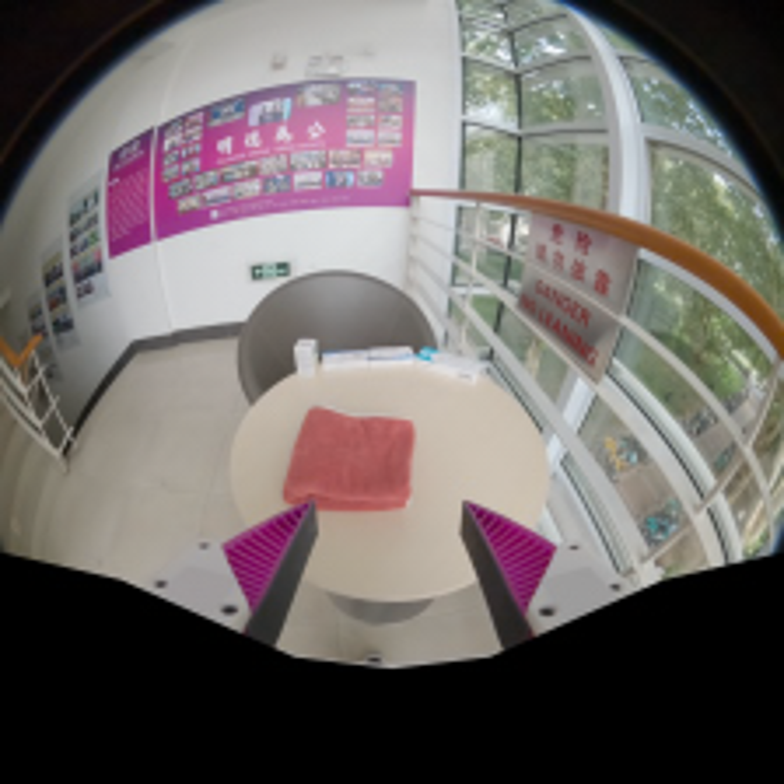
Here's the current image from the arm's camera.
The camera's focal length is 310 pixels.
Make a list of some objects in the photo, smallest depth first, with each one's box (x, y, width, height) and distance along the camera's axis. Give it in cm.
- red folded towel: [284, 406, 129, 105], 44.5 cm
- white small box: [294, 340, 24, 38], 67.0 cm
- white toothpaste box: [322, 350, 49, 21], 72.9 cm
- gray chair: [238, 270, 200, 132], 129.5 cm

